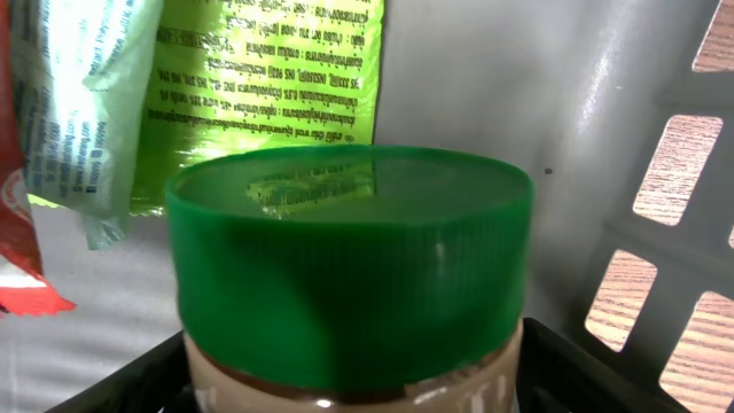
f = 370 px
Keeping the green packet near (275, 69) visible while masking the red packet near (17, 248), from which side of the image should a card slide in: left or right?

Left

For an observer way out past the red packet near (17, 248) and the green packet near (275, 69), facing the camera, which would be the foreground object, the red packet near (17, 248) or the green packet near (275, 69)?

The green packet

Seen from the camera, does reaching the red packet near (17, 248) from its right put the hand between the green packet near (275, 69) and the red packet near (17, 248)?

Yes

